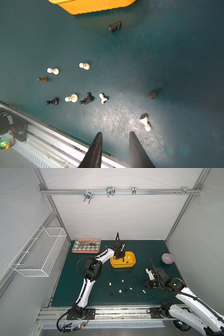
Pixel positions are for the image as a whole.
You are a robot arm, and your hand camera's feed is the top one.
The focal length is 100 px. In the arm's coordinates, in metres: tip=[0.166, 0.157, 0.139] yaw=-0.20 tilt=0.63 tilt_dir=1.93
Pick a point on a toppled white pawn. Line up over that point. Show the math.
Toppled white pawn: pixel (145, 122)
Where the gripper would land: (134, 111)
Gap right in the picture ≈ 0.025 m
Gap up in the picture ≈ -0.018 m
Picture right, in the arm's axes = (cos(yaw), sin(yaw)) = (cos(-0.20), sin(-0.20)) = (0.980, -0.199)
Picture up, in the arm's axes = (-sin(yaw), cos(yaw)) = (0.199, 0.980)
Move = gap right × picture right + gap up × picture up = 0.025 × (0.980, -0.199) + (-0.018) × (0.199, 0.980) = (0.021, -0.023) m
Goal = tip + move = (0.166, 0.157) + (0.021, -0.023) = (0.187, 0.134) m
Distance to move = √(0.021² + (-0.023)²) = 0.031 m
Lined up to begin with (within 0.02 m)? 0.031 ≥ 0.02, so no
